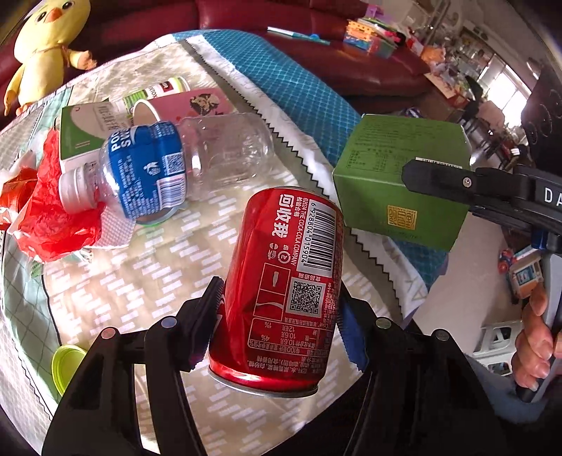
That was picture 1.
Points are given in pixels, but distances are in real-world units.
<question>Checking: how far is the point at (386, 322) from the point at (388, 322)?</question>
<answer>Roughly 0.1 cm</answer>
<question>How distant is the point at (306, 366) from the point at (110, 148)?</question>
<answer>Roughly 15.1 cm</answer>
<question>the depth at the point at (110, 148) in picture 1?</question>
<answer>Roughly 9.4 cm</answer>
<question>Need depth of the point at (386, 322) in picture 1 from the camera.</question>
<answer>Roughly 7.5 cm</answer>
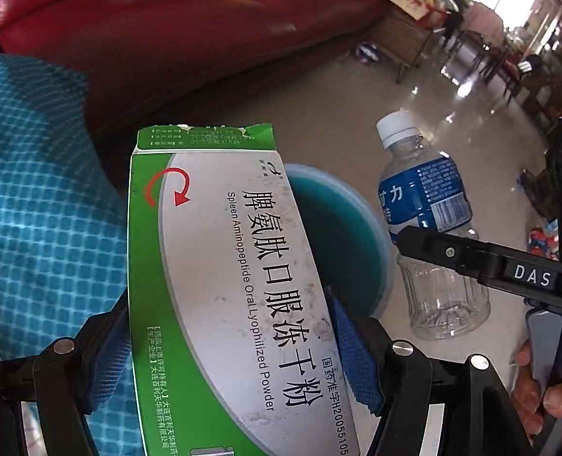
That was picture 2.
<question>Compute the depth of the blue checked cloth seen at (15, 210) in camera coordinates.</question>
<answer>Roughly 16.6 cm</answer>
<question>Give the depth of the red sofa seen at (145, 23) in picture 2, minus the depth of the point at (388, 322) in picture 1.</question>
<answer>40.6 cm</answer>
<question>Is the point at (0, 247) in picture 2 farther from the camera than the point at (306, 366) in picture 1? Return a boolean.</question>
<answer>True</answer>
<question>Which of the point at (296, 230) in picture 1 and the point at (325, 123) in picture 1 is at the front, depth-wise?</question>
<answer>The point at (296, 230) in picture 1</answer>
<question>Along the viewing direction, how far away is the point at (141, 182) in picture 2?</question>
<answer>Roughly 11.4 cm</answer>
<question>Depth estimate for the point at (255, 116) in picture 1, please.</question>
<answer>Roughly 16.1 cm</answer>
